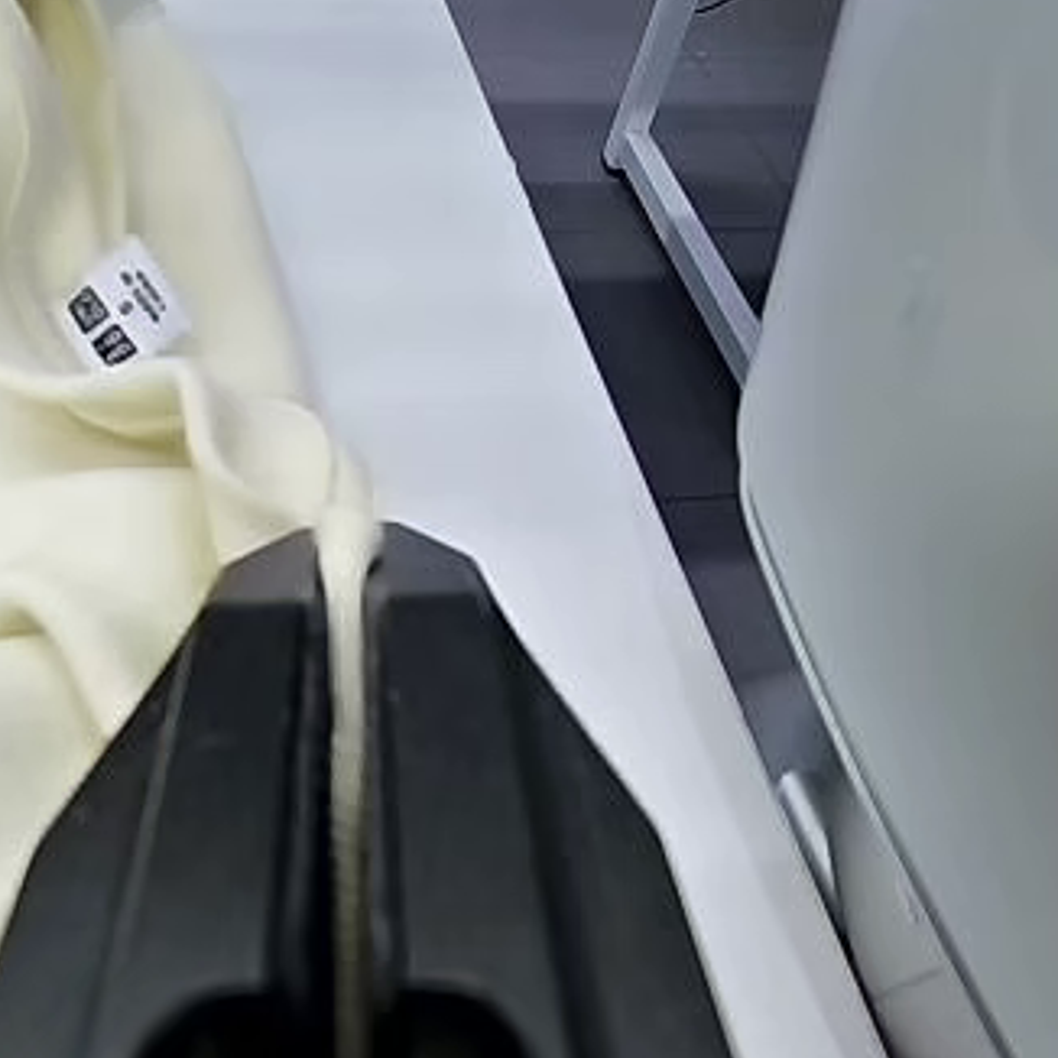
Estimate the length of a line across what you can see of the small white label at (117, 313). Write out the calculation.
Physical size ≈ 1.4 cm
Edges: (77, 338), (166, 285)
Apparent size = √((166 − 77)² + (338 − 285)²) = 104 px
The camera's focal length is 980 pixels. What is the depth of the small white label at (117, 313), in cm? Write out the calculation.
Distance = focal length × physical size / apparent size = 980 × 1.4 / 104 = 13.2 cm
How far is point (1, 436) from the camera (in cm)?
11.5
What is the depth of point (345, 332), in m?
0.188
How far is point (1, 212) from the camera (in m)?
0.134
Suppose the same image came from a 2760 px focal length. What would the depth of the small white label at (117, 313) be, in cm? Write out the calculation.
Distance = focal length × physical size / apparent size = 2760 × 1.4 / 104 = 37.2 cm
